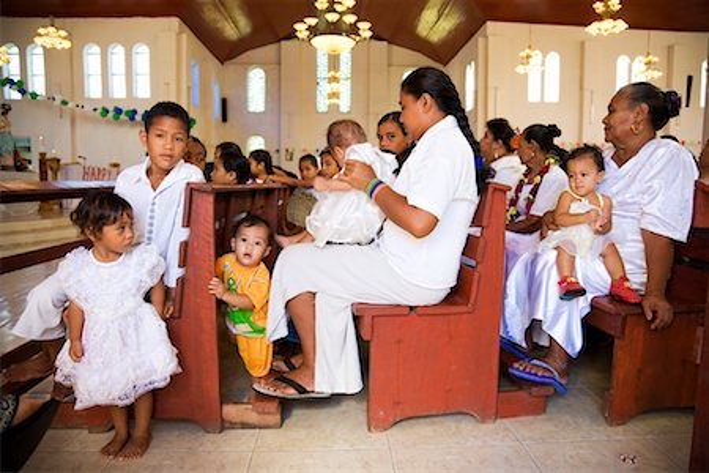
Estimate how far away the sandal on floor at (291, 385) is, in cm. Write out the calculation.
Opposite edges: (253, 383), (331, 396)
True size ≈ 31.2 cm
Size in the image = sqrt((331 - 253)^2 + (396 - 383)^2) = 79 px
Focal length ≈ 530 px
Distance = focal length * true size / size in the image = 530 * 31.2 / 79 = 209.3 cm
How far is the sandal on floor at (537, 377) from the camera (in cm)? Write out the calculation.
Opposite edges: (508, 366), (567, 389)
True size ≈ 26.5 cm
Size in the image = sqrt((567 - 508)^2 + (389 - 366)^2) = 63 px
Distance = focal length * true size / size in the image = 530 * 26.5 / 63 = 222.9 cm
